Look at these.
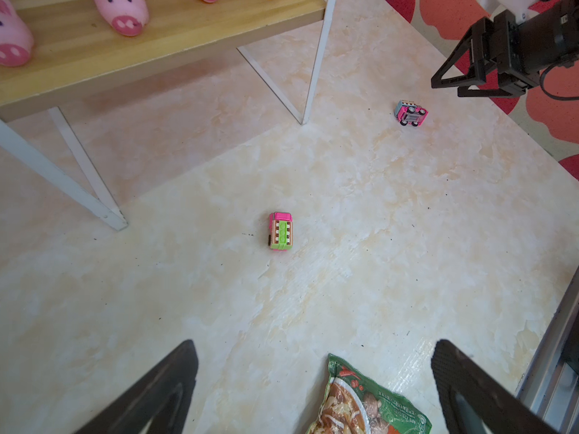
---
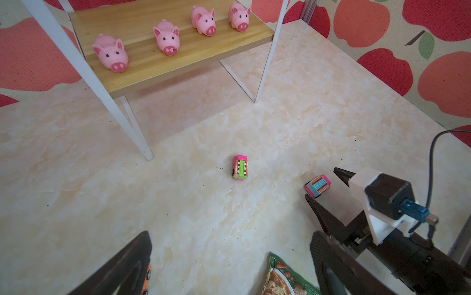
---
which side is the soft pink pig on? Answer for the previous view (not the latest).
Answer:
left
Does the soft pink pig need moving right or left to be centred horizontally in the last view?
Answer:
right
